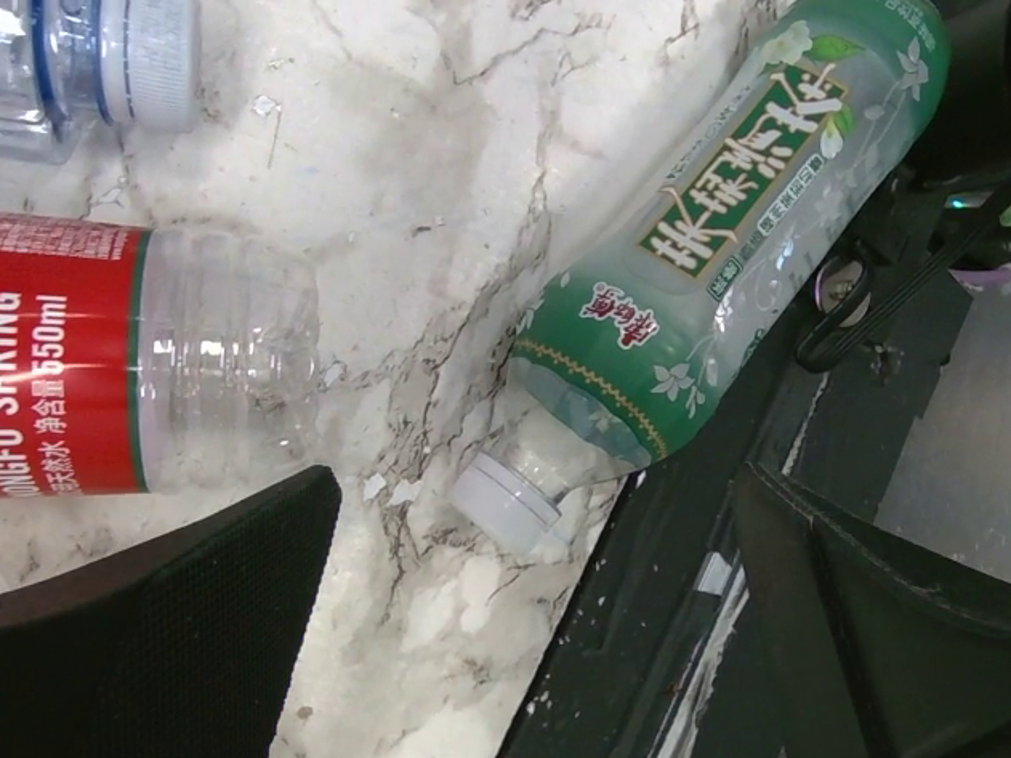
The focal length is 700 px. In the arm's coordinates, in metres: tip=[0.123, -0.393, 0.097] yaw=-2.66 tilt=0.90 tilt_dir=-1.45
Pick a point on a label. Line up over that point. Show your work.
Label: at (10, 289)
Where the gripper would land: (434, 437)
Gap right in the picture ≈ -0.096 m
Gap up in the picture ≈ 0.040 m
Picture right, in the arm's axes = (cos(yaw), sin(yaw)) = (cos(-2.66), sin(-2.66)) = (-0.886, -0.463)
Picture up, in the arm's axes = (-sin(yaw), cos(yaw)) = (0.463, -0.886)
Move = gap right · picture right + gap up · picture up = -0.096 · (-0.886, -0.463) + 0.040 · (0.463, -0.886) = (0.104, 0.009) m
New position = tip + move = (0.123, -0.393) + (0.104, 0.009) = (0.227, -0.384) m
Distance to move = √(0.104² + 0.009²) = 0.104 m
Lined up already (within 0.02 m)? 0.104 ≥ 0.02, so no
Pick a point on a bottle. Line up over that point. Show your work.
Bottle: at (643, 327)
Where the gripper would land: (434, 437)
Gap right in the picture ≈ 0.043 m
Gap up in the picture ≈ 0.034 m
Picture right, in the arm's axes = (cos(yaw), sin(yaw)) = (cos(-2.66), sin(-2.66)) = (-0.886, -0.463)
Picture up, in the arm's axes = (-sin(yaw), cos(yaw)) = (0.463, -0.886)
Move = gap right · picture right + gap up · picture up = 0.043 · (-0.886, -0.463) + 0.034 · (0.463, -0.886) = (-0.022, -0.050) m
New position = tip + move = (0.123, -0.393) + (-0.022, -0.050) = (0.101, -0.443) m
Distance to move = √((-0.022)² + (-0.050)²) = 0.055 m
Lined up already (within 0.02 m)? 0.055 ≥ 0.02, so no
